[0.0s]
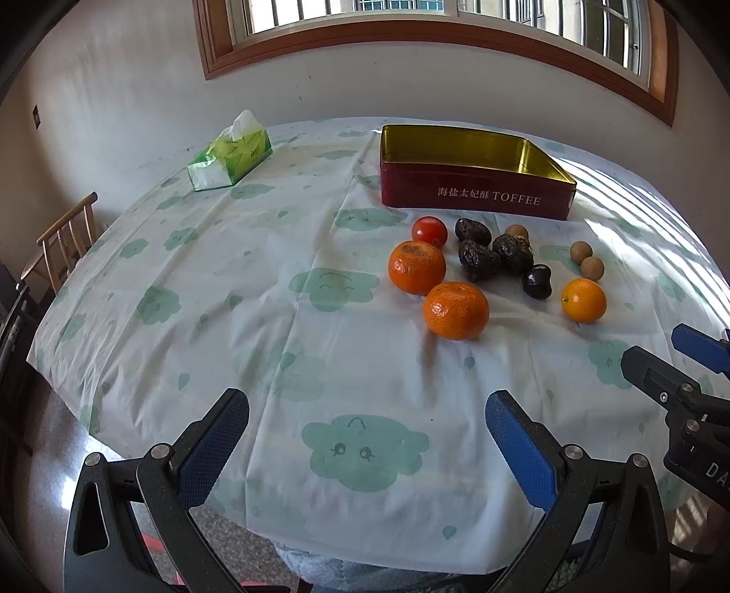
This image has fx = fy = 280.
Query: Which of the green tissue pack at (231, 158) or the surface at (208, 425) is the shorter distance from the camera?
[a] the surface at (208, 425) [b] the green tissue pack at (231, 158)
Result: a
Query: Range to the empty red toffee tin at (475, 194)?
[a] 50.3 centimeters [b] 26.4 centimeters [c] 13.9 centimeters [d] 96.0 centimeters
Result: b
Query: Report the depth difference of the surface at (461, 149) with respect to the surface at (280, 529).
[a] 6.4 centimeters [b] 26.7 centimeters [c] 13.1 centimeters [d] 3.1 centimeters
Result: b
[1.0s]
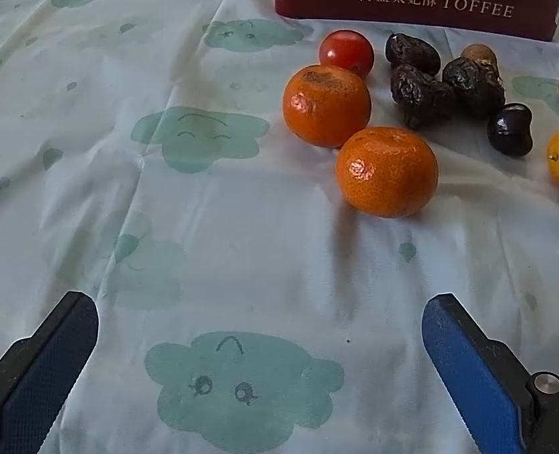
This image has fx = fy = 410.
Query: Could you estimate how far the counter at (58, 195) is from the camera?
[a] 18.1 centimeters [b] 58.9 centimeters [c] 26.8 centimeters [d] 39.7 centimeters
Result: a
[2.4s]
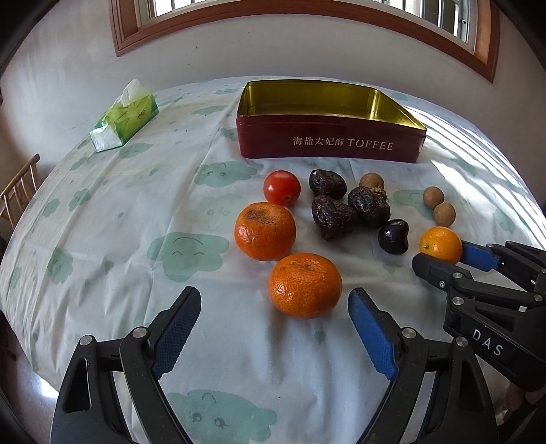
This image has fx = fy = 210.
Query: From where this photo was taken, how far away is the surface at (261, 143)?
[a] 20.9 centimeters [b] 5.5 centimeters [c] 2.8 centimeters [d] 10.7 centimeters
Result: a
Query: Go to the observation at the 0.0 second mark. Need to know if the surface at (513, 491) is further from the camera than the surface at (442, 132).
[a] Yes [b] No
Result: b
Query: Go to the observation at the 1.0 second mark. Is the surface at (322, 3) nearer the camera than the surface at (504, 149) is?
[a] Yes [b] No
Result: b
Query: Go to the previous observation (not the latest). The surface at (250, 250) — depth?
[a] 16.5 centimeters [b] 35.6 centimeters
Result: a
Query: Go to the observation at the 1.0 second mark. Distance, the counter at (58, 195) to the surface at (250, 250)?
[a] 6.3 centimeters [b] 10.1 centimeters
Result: b
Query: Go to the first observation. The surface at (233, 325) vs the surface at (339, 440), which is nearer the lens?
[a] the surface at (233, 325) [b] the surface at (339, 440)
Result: b
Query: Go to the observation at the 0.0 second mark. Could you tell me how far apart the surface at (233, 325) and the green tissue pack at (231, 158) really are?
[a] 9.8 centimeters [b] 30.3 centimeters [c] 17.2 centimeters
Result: b
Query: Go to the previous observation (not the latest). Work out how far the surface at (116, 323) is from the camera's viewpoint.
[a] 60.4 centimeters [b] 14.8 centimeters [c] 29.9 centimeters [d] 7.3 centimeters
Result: b
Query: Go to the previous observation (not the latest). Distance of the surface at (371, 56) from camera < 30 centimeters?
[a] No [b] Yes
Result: b
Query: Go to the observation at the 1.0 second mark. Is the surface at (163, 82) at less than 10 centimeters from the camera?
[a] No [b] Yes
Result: a
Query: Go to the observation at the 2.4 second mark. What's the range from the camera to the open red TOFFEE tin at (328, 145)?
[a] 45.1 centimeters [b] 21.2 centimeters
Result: b
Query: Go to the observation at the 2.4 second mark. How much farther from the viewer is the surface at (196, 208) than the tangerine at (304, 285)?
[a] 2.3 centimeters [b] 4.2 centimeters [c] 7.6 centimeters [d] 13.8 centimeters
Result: c
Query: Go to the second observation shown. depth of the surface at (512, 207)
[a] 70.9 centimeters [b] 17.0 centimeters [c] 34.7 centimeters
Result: b
